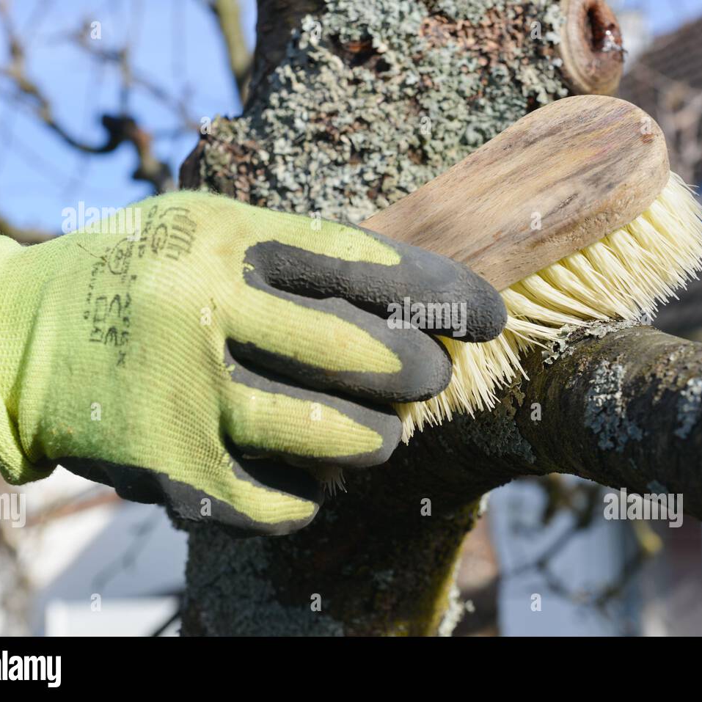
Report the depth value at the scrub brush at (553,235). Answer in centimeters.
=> 42.6 cm.
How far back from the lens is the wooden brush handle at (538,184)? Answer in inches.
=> 16.9 in.
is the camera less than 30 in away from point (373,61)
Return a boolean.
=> True
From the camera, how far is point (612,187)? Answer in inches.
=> 16.6 in.
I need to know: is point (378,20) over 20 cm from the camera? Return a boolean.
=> True
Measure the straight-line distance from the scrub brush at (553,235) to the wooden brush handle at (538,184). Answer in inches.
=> 0.7 in.
